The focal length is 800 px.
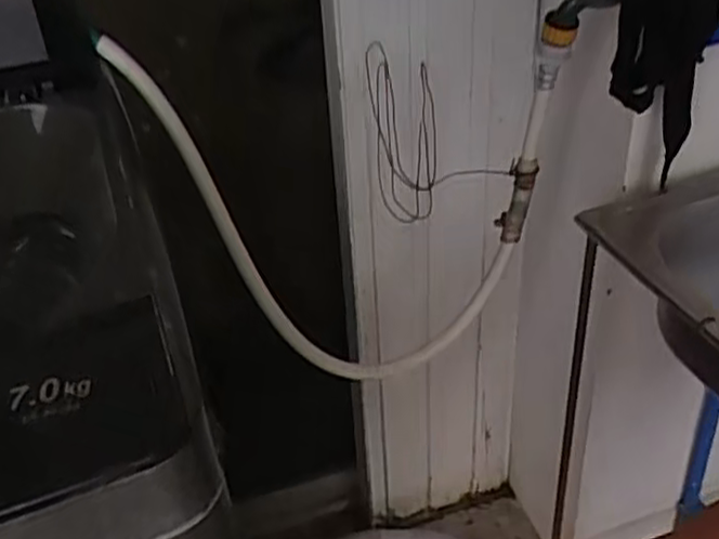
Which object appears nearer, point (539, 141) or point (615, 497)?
point (539, 141)

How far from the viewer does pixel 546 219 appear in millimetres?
972

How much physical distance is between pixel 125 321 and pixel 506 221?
498 millimetres

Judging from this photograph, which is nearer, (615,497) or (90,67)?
(90,67)

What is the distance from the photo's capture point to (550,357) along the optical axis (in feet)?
4.066

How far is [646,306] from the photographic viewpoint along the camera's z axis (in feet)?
3.193

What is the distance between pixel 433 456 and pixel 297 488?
232 mm

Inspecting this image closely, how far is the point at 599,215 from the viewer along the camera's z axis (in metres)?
0.797

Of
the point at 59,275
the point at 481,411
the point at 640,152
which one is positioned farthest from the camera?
the point at 481,411

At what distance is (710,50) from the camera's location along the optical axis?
74.8 cm

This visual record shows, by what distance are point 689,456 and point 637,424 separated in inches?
4.24

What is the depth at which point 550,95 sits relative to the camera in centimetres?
78.9

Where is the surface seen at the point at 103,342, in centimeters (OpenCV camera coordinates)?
(-15.3, 4.4, 47.9)

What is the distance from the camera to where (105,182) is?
0.571 metres

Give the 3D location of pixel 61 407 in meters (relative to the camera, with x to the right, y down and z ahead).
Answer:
(-0.154, 0.071, 0.414)

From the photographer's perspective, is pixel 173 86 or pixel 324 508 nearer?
pixel 173 86

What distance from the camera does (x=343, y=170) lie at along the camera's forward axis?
0.911m

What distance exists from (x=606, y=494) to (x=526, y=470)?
204 millimetres

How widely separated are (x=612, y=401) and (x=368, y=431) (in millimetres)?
380

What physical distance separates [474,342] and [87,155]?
27.31 inches

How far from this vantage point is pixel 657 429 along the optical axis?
3.772 feet

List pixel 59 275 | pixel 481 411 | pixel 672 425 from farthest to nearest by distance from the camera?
1. pixel 481 411
2. pixel 672 425
3. pixel 59 275

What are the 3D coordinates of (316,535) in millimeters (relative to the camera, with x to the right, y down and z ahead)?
(-74, 458, 1384)
